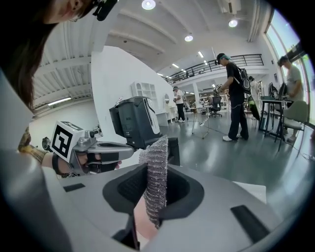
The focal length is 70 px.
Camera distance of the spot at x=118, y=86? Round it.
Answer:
80 in
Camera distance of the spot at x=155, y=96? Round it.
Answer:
114 in
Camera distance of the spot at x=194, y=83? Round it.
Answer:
175 in
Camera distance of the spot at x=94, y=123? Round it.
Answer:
127 in
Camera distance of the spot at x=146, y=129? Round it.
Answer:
53 in
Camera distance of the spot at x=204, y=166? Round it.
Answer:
30 in
